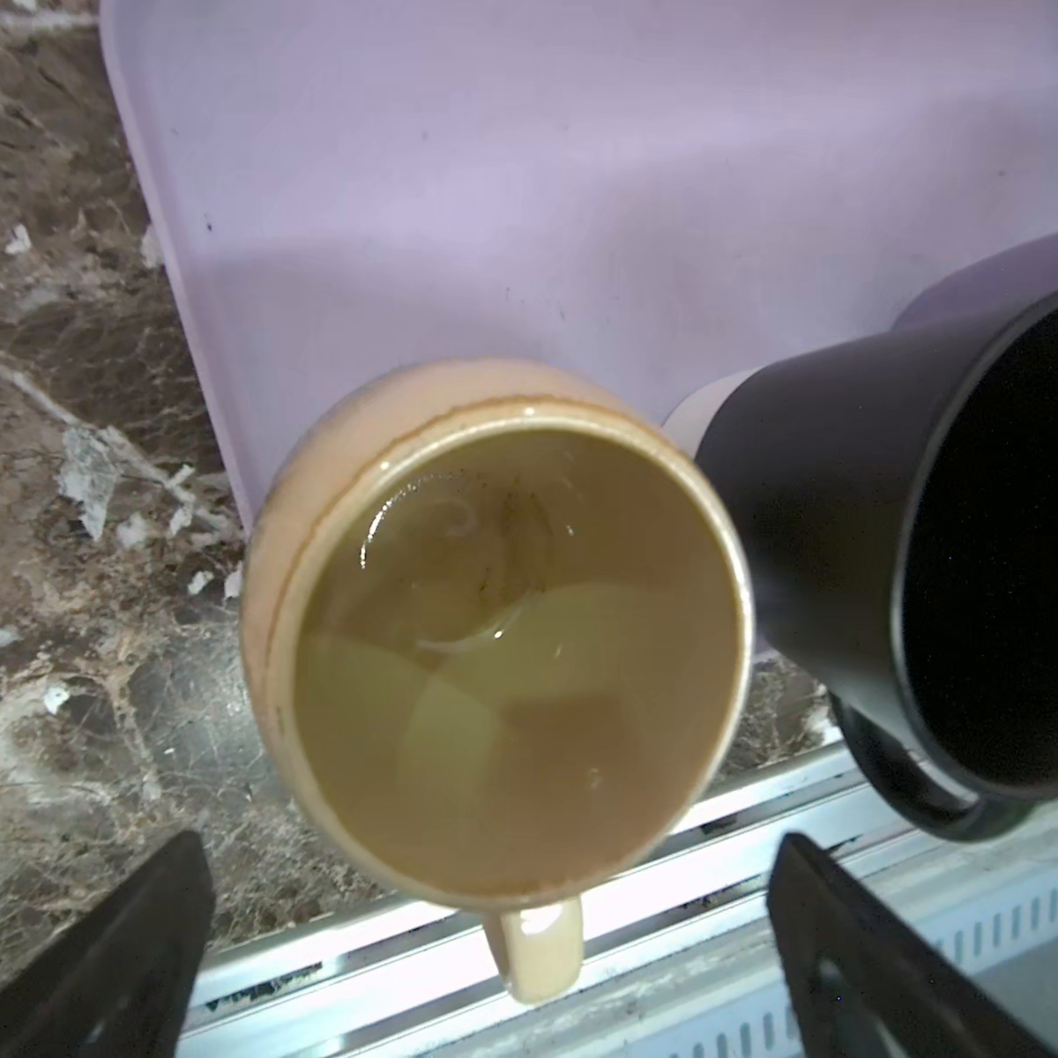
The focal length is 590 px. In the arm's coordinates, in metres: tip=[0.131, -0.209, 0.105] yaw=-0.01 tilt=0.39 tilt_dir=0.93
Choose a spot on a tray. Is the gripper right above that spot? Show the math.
Tray: pixel (575, 183)
Spot straight below the gripper: (404, 650)
Offset right in the picture: about 0.052 m
Offset up in the picture: about 0.132 m
Picture right, in the arm's axes = (cos(yaw), sin(yaw)) = (cos(-0.01), sin(-0.01)) = (1.000, -0.010)
Picture up, in the arm's axes = (-sin(yaw), cos(yaw)) = (0.010, 1.000)
Move = offset right * picture right + offset up * picture up = 0.052 * (1.000, -0.010) + 0.132 * (0.010, 1.000) = (0.053, 0.131) m
Target = tip + move = (0.131, -0.209) + (0.053, 0.131) = (0.184, -0.078) m
Distance to move = sqrt(0.053^2 + 0.131^2) = 0.141 m
Lined up (within 0.02 m)? 0.141 >= 0.02, so no
